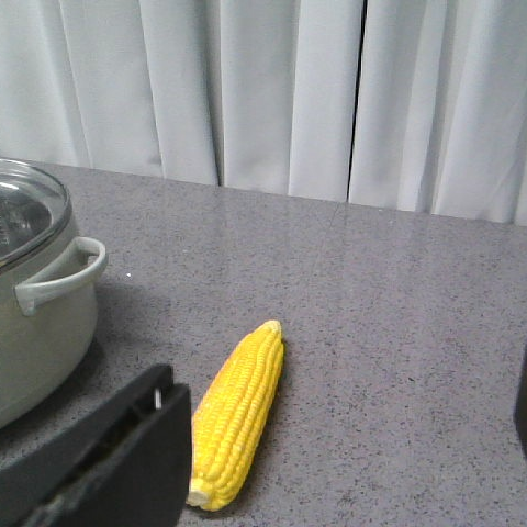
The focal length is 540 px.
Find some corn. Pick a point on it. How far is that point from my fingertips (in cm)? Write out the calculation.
Where the fingertips would meet: pixel (354, 399), depth ≈ 11.7 cm
Corn: pixel (239, 413), depth ≈ 37.6 cm
Forward = object depth - fingertip depth = 37.6 - 11.7 = 25.9 cm
Right of the fingertips ≈ -7.3 cm
Down from the fingertips ≈ 8.1 cm
Total distance = √(forward² + right² + down²) = √(25.9² + (-7.3)² + 8.1²) = 28.1 cm
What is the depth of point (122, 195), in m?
0.764
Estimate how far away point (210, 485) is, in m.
0.342
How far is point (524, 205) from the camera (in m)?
0.770
